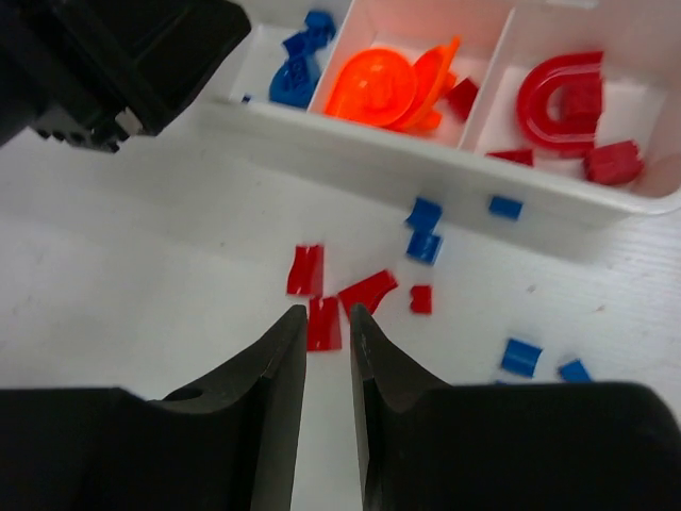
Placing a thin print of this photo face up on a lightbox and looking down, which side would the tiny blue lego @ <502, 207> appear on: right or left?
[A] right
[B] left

A

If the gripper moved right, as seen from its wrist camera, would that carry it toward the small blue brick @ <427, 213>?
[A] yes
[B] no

A

